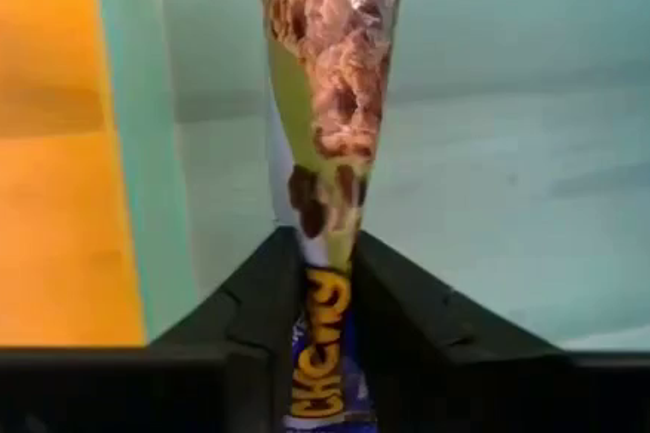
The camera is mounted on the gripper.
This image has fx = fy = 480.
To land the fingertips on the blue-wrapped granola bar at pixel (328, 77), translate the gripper 0.3 cm left, 4.2 cm up and 1.5 cm back.
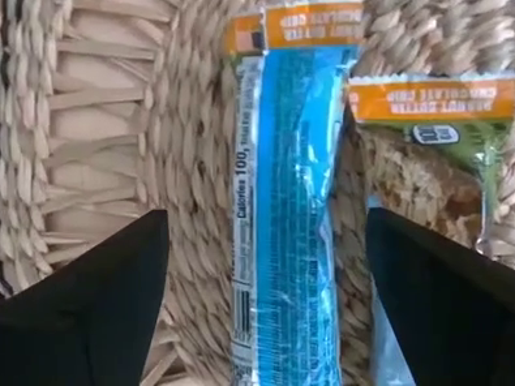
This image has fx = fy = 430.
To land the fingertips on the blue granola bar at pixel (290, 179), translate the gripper 0.6 cm right, 0.7 cm up and 1.0 cm forward.
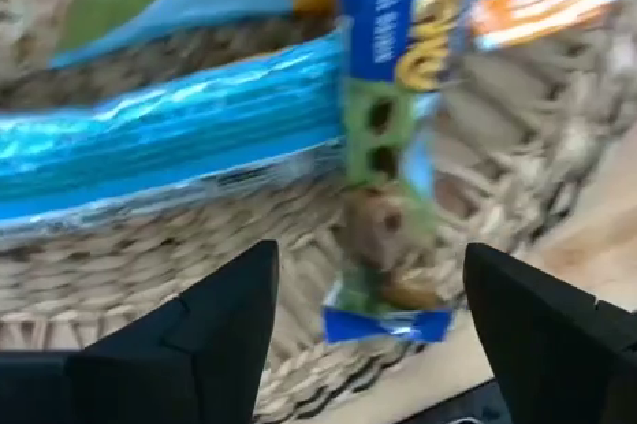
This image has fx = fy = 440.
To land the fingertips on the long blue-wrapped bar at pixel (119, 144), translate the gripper 6.0 cm left, 3.0 cm up and 0.1 cm forward.
